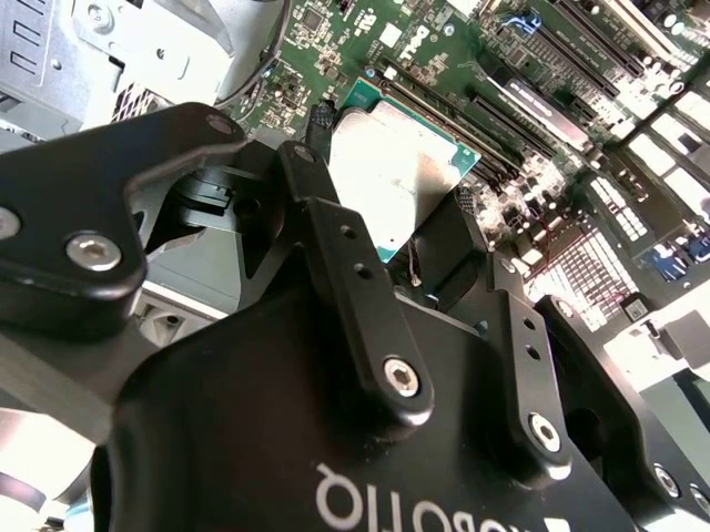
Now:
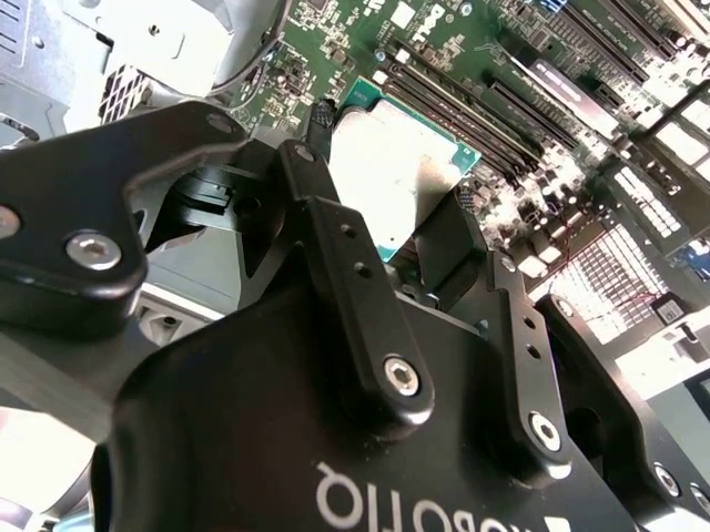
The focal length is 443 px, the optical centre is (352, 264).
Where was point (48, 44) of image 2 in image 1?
[65, 66]
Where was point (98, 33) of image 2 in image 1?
[110, 56]
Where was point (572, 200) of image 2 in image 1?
[553, 205]
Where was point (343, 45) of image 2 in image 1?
[335, 63]
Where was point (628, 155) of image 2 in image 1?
[598, 165]
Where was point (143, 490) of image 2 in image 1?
on the gripper
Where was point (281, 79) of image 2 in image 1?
[278, 93]
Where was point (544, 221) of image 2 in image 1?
[526, 225]
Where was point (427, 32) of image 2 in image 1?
[413, 51]
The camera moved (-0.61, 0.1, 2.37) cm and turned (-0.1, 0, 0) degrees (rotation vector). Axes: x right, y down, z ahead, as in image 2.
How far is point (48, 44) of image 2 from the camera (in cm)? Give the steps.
Match in image 1: (65, 66)
Lens distortion: small
Corrected for the turn = (65, 66) rotated by (0.1, 0, 0) degrees = (65, 65)
Parallax in y = 65 − 44 = 21 px
Pixels from centre = 65 − 264 = -199 px
Depth = (focal length × move down − pixels from centre × move ahead) ÷ parallax = (443 × 0.1 − (-199) × 2.37) ÷ 21 = (44.3 − (-471.63)) ÷ 21 = 515.93 ÷ 21 = 24.6 cm
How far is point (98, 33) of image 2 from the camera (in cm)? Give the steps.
Match in image 1: (110, 56)
Lens distortion: small
Corrected for the turn = (110, 56) rotated by (0.1, 0, 0) degrees = (110, 55)
Parallax in y = 55 − 33 = 22 px
Pixels from centre = 55 − 264 = -209 px
Depth = (focal length × move down − pixels from centre × move ahead) ÷ parallax = (443 × 0.1 − (-209) × 2.37) ÷ 22 = (44.3 − (-495.33)) ÷ 22 = 539.63 ÷ 22 = 24.5 cm
